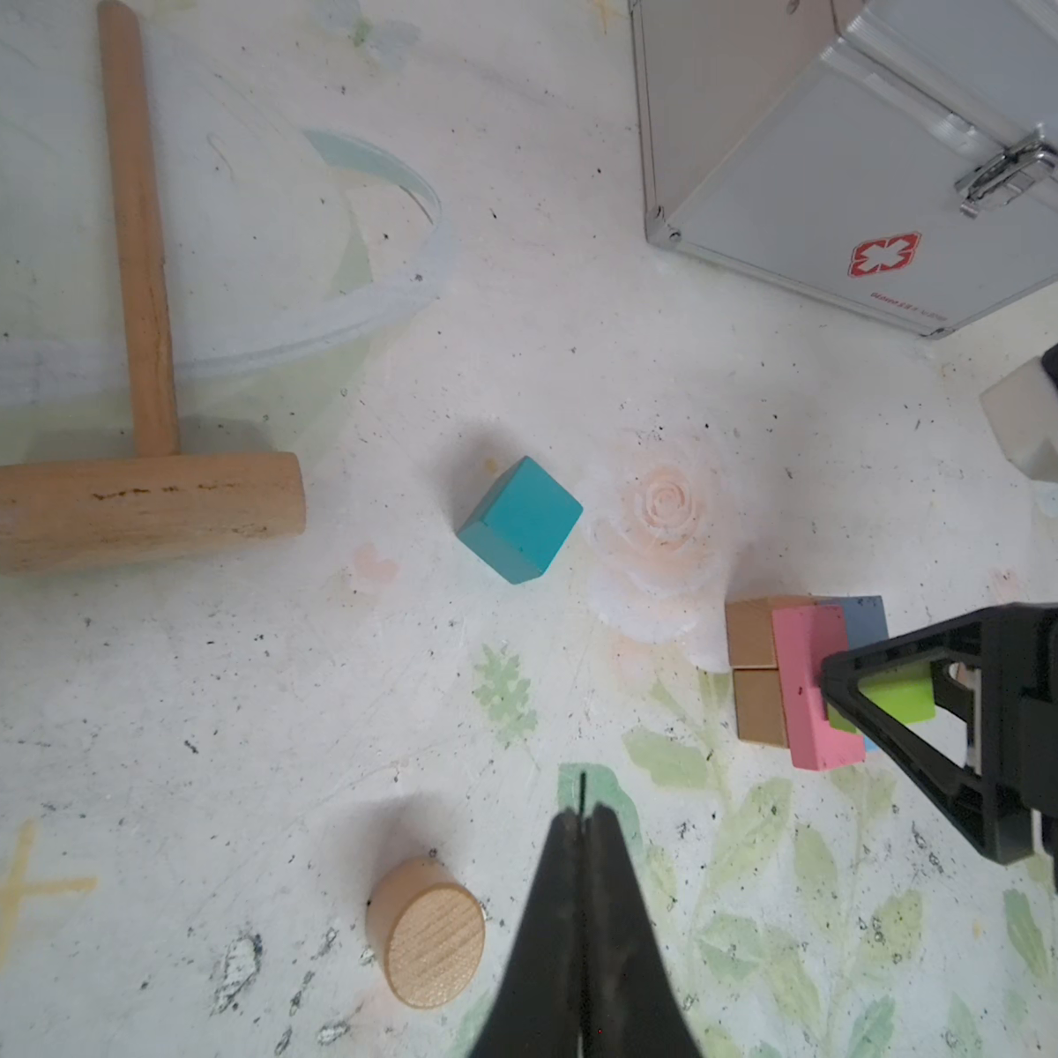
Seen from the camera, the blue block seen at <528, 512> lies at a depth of 213 millimetres.
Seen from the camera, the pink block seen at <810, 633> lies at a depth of 246 millimetres.
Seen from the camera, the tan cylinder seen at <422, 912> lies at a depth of 171 millimetres.
